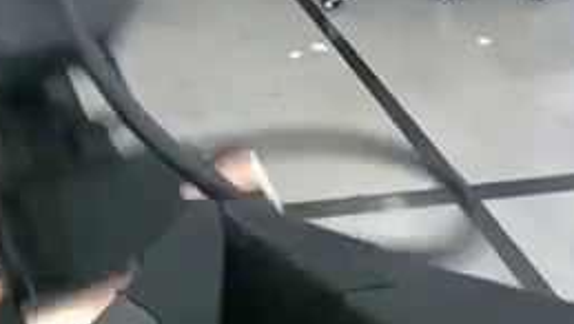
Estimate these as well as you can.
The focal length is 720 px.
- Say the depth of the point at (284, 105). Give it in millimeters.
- 2562 mm
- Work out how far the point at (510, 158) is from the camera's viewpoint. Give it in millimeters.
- 2493 mm
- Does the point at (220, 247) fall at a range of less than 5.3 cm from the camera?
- no
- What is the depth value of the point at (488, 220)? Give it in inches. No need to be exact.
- 88 in
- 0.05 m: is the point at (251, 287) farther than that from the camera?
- yes
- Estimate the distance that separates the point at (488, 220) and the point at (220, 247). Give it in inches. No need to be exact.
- 87 in
